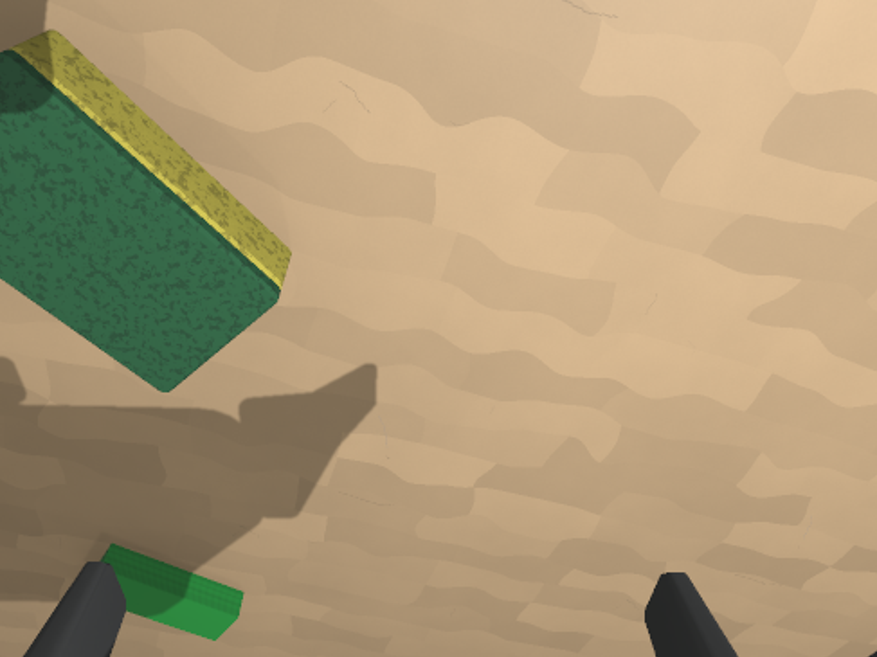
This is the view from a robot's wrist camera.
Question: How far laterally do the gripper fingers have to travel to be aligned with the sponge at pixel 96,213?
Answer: About 0.078m left.

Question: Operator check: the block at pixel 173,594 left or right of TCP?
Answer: From what I can see, left.

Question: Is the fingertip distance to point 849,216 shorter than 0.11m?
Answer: no

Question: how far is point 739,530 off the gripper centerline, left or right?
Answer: From here, 0.161m right.

